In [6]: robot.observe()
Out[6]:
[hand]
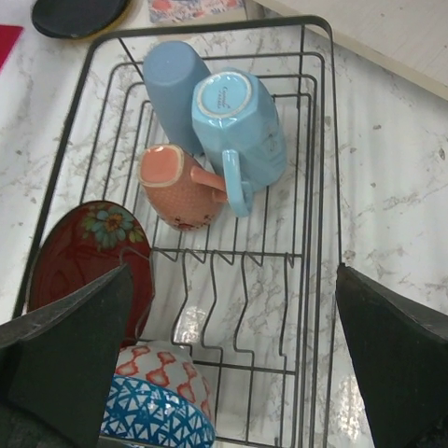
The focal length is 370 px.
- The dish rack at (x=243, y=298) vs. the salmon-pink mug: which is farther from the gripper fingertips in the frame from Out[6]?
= dish rack
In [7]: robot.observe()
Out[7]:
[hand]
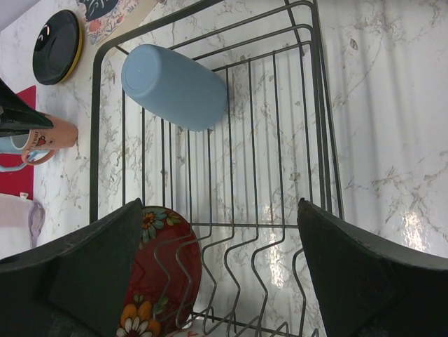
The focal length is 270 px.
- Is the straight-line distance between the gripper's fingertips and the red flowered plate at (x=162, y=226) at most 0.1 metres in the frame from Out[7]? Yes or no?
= no
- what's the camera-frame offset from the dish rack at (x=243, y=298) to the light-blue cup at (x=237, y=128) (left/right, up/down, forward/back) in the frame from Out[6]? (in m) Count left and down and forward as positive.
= (0.007, -0.155, -0.082)
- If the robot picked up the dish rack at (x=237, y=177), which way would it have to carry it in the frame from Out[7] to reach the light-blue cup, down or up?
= up
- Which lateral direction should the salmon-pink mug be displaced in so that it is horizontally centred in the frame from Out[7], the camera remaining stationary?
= right
